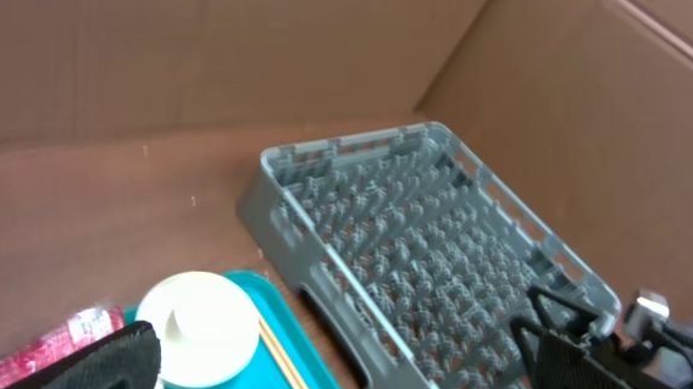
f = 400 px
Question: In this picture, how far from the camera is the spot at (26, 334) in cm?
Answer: 37.1 cm.

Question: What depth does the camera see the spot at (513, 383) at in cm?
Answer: 54.8 cm.

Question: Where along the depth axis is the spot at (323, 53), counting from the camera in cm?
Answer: 71.2 cm.

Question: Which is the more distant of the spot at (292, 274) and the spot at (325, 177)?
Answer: The spot at (325, 177).

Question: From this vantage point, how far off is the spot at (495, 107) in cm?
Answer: 97.4 cm.

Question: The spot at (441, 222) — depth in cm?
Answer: 78.0 cm.

